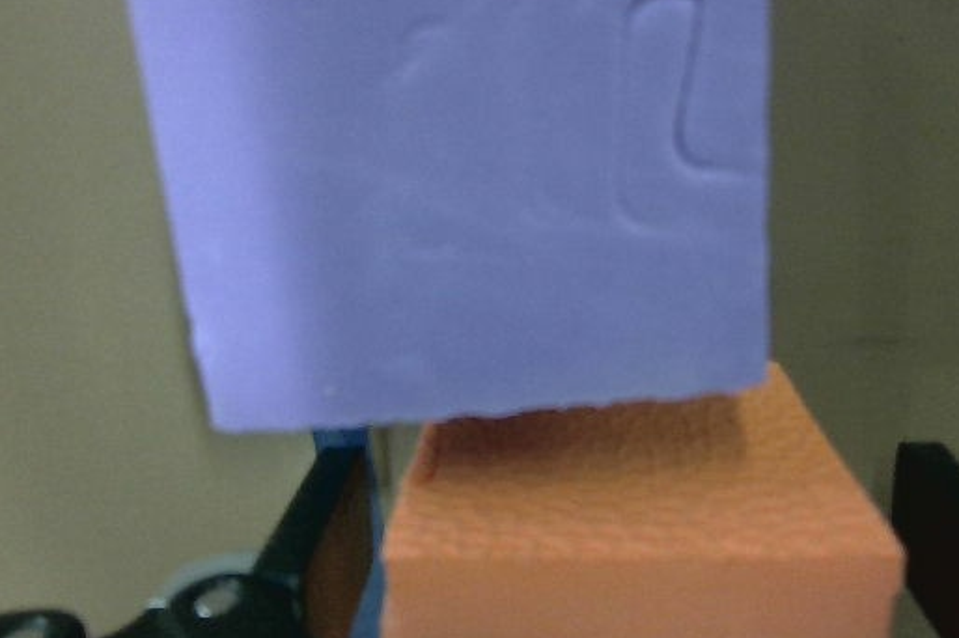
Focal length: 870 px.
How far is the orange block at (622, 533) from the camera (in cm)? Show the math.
Actual size ≈ 5.7 cm
Endpoints: (387, 533), (892, 533)
Apparent size = 892 − 387 = 505 px
Depth = focal length × actual size / apparent size = 870 × 5.7 / 505 = 9.8 cm
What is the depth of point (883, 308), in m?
0.15
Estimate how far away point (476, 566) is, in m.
0.10
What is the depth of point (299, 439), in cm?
15.6
